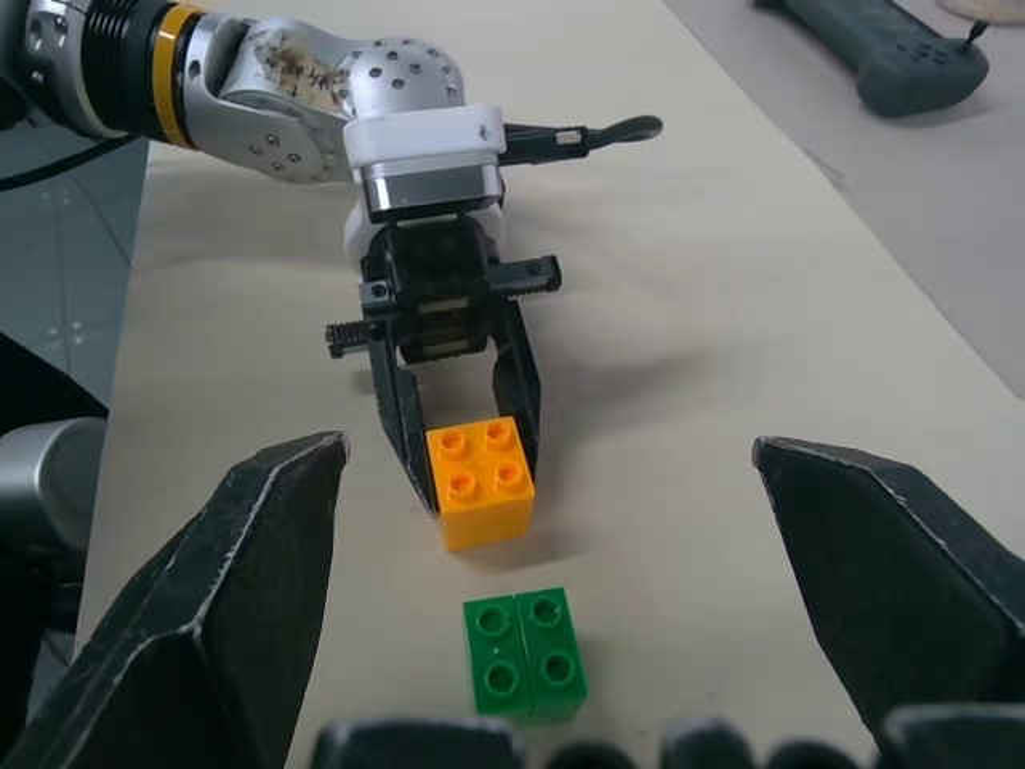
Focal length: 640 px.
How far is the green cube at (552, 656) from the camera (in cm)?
17.7
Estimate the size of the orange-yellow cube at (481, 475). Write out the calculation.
Actual size ≈ 4.2 cm
Edges: (473, 424), (493, 542)
Size in pixels = √((493 - 473)² + (542 - 424)²) = 120 px
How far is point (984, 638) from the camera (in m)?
0.06
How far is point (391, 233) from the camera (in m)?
0.22
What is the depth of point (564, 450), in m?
0.25
